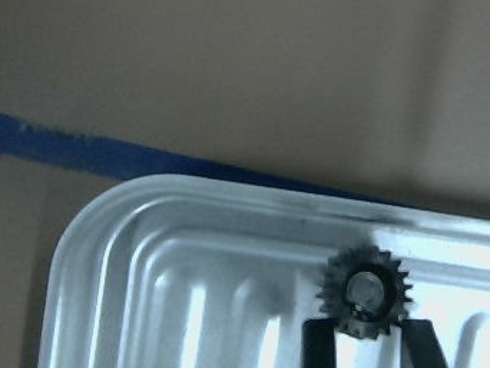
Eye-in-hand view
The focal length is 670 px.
What's the z-distance of the ribbed metal tray @ (186, 278) from the camera?
[A] 171 mm
[B] 103 mm
[C] 62 mm
[D] 285 mm
Answer:
A
Planning a pinch grasp on the small black toothed bearing gear @ (364, 289): how wide is it?
Answer:
20 mm
Depth reading at the small black toothed bearing gear @ (364, 289)?
[A] 163 mm
[B] 86 mm
Answer:
A
